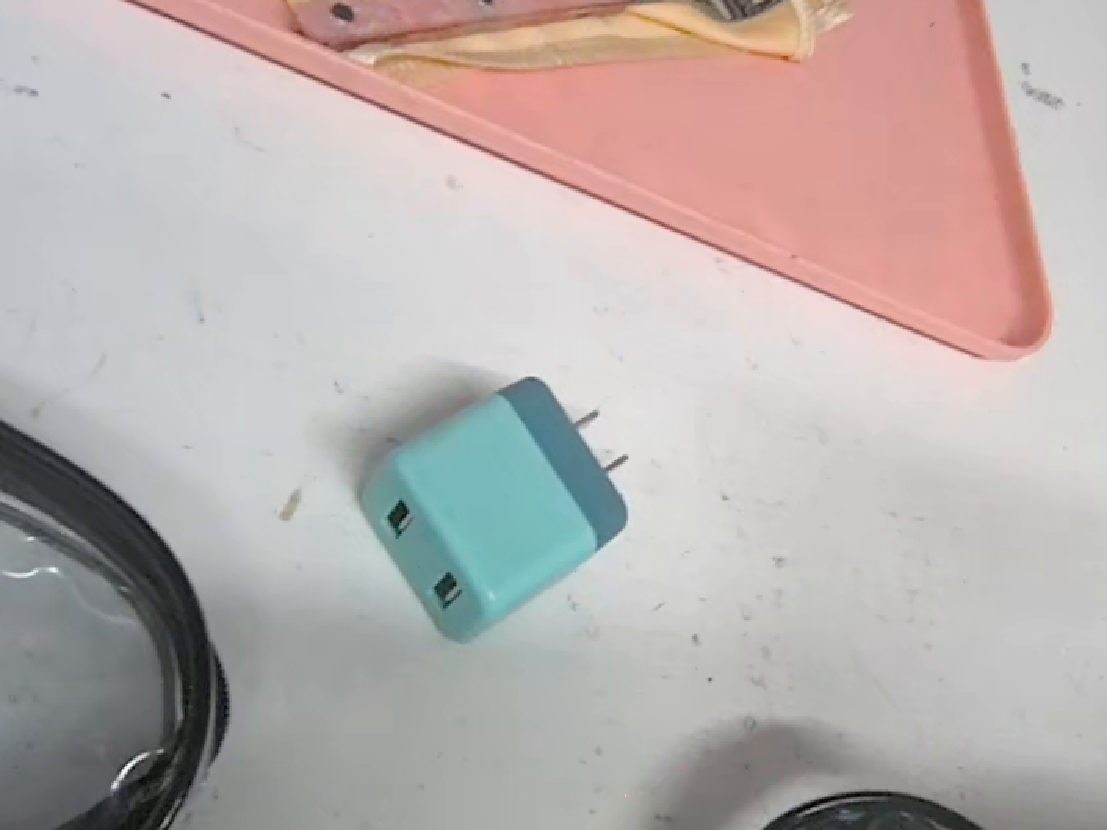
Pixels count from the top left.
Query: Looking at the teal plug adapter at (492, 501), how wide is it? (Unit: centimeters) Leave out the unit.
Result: 4.9
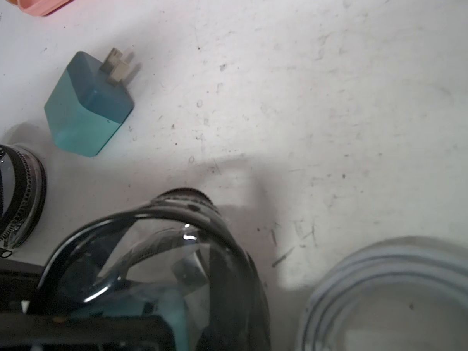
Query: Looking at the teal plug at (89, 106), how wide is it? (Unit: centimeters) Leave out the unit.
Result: 4.5
